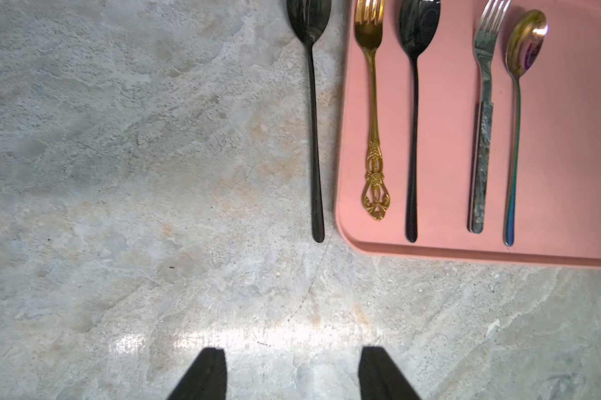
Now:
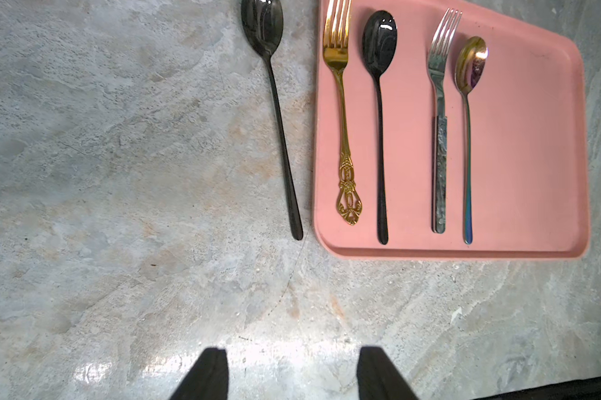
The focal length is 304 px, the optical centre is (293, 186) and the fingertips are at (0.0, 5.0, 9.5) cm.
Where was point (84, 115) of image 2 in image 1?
[102, 114]
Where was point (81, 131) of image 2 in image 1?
[99, 131]
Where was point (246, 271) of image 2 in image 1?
[265, 275]
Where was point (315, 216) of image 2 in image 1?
[338, 207]
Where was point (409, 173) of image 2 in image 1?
[445, 166]
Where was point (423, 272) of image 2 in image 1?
[457, 280]
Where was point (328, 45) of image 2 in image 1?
[361, 22]
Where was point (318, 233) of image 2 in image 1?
[340, 227]
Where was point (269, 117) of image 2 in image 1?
[292, 113]
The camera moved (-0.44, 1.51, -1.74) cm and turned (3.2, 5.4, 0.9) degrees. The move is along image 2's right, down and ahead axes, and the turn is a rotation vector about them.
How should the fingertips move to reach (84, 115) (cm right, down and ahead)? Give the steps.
In image 1: (102, 114)
Lens distortion: small
Corrected for the turn = (102, 114) rotated by (-3.2, -5.4, -0.9) degrees = (61, 131)
Parallax in x = 61 - 84 = -23 px
Pixels from centre = 61 - 293 = -232 px
Depth = (focal length * move right - pixels from centre * move ahead) / parallax = (304 * (-0.44) - (-232) * (-1.74)) / (-23) = (-133.76 - 403.68) / (-23) = -537.44 / (-23) = 23.4 cm
Right of the camera ≈ -16.2 cm
Down from the camera ≈ -5.2 cm
Offset = (right, down, depth) - fingertips = (-16.2, -5.2, 23.4) - (0.0, 5.0, 9.5) = (-16.2, -10.2, 13.9) cm
If I closed now, would that point be between the fingertips? no
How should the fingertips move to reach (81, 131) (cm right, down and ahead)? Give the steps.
In image 1: (99, 131)
Lens distortion: small
Corrected for the turn = (99, 131) rotated by (-3.2, -5.4, -0.9) degrees = (57, 149)
Parallax in x = 57 - 81 = -24 px
Pixels from centre = 57 - 293 = -236 px
Depth = (focal length * move right - pixels from centre * move ahead) / parallax = (304 * (-0.44) - (-236) * (-1.74)) / (-24) = (-133.76 - 410.64) / (-24) = -544.4 / (-24) = 22.7 cm
Right of the camera ≈ -15.9 cm
Down from the camera ≈ -3.9 cm
Offset = (right, down, depth) - fingertips = (-15.9, -3.9, 22.7) - (0.0, 5.0, 9.5) = (-15.9, -8.9, 13.2) cm
If I closed now, would that point be between the fingertips? no
